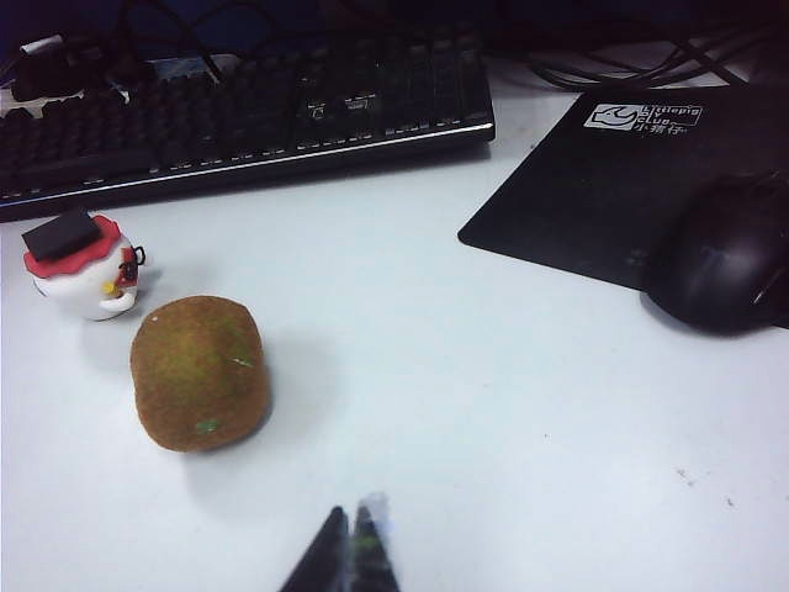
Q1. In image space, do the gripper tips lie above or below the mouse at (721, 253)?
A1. Below

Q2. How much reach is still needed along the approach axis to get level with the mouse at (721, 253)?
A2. ~0.162m

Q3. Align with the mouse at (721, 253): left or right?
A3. Right

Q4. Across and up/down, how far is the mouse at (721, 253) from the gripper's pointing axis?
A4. Right: 0.147m / down: 0.033m

